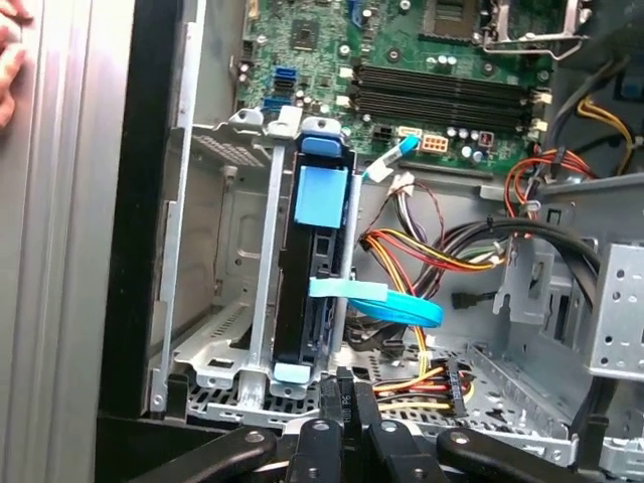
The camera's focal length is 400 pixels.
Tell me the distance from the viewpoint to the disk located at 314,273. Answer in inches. 7.4 in
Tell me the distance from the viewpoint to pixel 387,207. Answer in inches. 13.1 in
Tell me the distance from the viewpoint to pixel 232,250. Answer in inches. 13.3 in
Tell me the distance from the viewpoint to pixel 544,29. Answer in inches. 12.1 in
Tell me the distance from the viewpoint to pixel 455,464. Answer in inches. 3.9 in
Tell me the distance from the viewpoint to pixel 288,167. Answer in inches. 7.4 in
